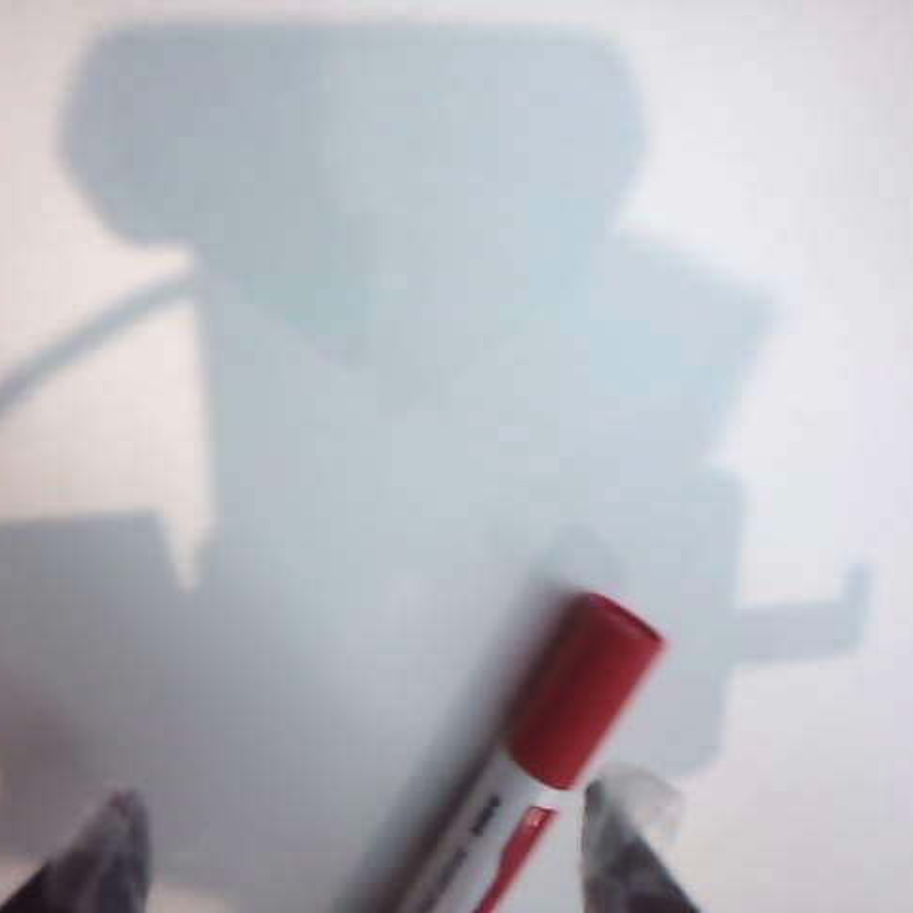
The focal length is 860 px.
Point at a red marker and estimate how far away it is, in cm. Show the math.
Position in the image: (603, 651)
Endpoints: (497, 751), (566, 791)
Apparent span = √((566 − 497)² + (791 − 751)²) = 80 px
True span ≈ 1.4 cm
Distance from the camera = focal length × true span / apparent span = 860 × 1.4 / 80 = 15.1 cm
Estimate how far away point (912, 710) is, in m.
0.189
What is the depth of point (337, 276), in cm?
13.7
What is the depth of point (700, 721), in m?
0.178
